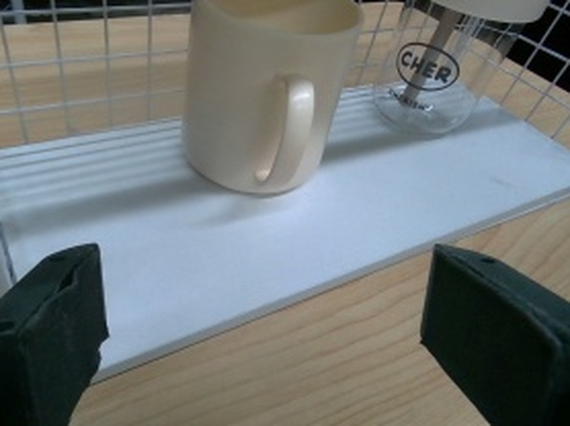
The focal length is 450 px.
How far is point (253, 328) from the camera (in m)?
0.214
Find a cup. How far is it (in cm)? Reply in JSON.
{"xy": [271, 46], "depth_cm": 18.8}
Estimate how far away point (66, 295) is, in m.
0.080
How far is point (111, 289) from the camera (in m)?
0.198
